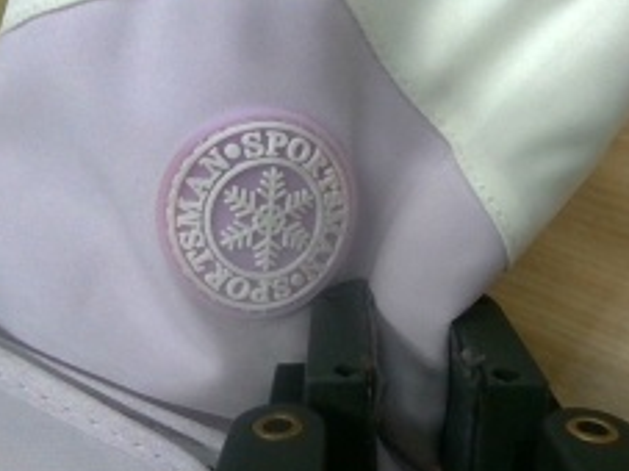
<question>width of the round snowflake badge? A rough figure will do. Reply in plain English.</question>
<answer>roughly 27mm</answer>
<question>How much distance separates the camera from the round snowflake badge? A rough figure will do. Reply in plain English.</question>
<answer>Roughly 89mm.</answer>
